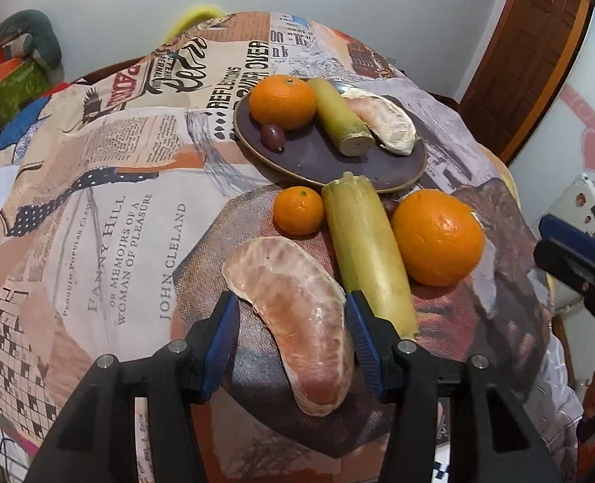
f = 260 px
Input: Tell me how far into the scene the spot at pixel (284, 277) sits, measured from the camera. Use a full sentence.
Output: The spot at pixel (284, 277) appears at a camera distance of 13.0 cm.
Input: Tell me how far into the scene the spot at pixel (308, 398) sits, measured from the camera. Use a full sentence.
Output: The spot at pixel (308, 398) appears at a camera distance of 10.4 cm.
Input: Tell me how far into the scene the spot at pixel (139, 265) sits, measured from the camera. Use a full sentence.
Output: The spot at pixel (139, 265) appears at a camera distance of 13.1 cm.
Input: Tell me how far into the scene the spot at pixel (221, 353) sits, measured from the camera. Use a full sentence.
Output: The spot at pixel (221, 353) appears at a camera distance of 8.5 cm.
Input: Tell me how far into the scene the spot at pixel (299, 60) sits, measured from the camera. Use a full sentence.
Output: The spot at pixel (299, 60) appears at a camera distance of 39.9 cm.
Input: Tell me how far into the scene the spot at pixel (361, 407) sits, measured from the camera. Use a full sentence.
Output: The spot at pixel (361, 407) appears at a camera distance of 11.1 cm.
